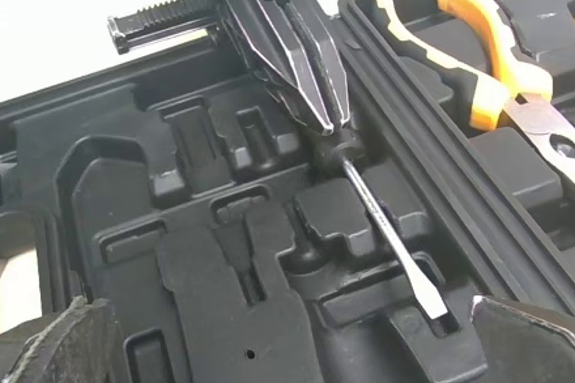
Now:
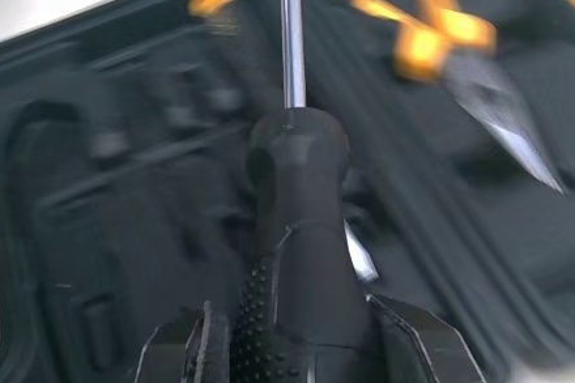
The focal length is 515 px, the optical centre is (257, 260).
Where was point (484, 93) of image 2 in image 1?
[551, 140]
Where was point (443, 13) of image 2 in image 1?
[505, 64]
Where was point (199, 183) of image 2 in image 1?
[258, 222]
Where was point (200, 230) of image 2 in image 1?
[260, 269]
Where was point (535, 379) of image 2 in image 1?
out of view
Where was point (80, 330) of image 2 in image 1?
[131, 368]
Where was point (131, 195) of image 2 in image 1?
[188, 232]
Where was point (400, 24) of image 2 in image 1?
[462, 73]
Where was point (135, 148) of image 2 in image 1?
[192, 186]
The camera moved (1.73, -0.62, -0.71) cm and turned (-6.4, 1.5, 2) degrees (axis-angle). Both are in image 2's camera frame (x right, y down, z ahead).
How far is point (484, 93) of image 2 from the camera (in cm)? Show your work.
Match in image 1: (551, 140)
Lens distortion: small
Corrected for the turn = (551, 140) rotated by (6.4, -1.5, -2) degrees = (538, 69)
Shift in x = 538 - 484 = 54 px
Pixels from centre = 538 - 257 = 281 px
Depth = (focal length * move right - pixels from centre * move ahead) / shift = (515 * 1.73 - 281 * (-0.71)) / 54 = (890.95 - (-199.51)) / 54 = 1090.46 / 54 = 20.2 cm
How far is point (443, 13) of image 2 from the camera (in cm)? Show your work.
Match in image 1: (505, 64)
Lens distortion: small
Corrected for the turn = (505, 64) rotated by (6.4, -1.5, -2) degrees = (493, -11)
Shift in x = 493 - 443 = 50 px
Pixels from centre = 493 - 257 = 236 px
Depth = (focal length * move right - pixels from centre * move ahead) / shift = (515 * 1.73 - 236 * (-0.71)) / 50 = (890.95 - (-167.56)) / 50 = 1058.51 / 50 = 21.2 cm
